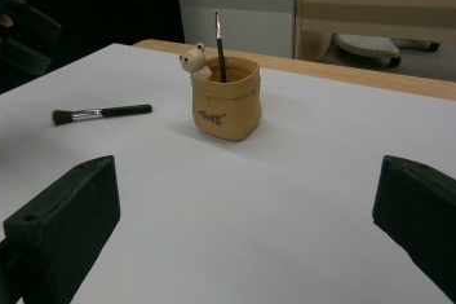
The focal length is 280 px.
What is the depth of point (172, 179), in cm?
29.6
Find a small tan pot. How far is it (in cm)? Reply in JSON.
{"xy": [225, 101], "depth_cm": 29.8}
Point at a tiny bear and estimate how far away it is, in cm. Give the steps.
Location: (191, 58)
Endpoints: (191, 49), (198, 76)
Span in the image = √((198 − 191)² + (76 − 49)²) = 28 px
Actual span ≈ 2.9 cm
Distance = focal length × actual span ÷ span in the image = 280 × 2.9 ÷ 28 = 29.0 cm
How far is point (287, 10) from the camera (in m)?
1.409
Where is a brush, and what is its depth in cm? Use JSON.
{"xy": [63, 117], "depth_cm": 40.7}
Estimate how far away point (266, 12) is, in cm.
146.7
